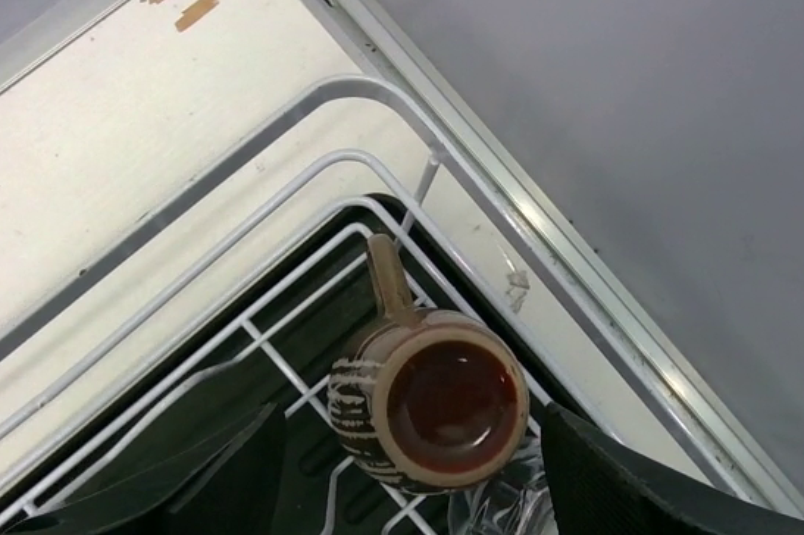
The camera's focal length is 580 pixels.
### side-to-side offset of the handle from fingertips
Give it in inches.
left 0.3

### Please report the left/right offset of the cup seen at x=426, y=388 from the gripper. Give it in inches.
right 0.2

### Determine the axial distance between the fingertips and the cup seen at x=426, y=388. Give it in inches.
0.2

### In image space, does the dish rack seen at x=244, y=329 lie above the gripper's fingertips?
yes

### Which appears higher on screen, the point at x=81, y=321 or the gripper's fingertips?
the point at x=81, y=321

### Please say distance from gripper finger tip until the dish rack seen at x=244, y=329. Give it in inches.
5.3

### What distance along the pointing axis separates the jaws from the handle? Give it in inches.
2.1

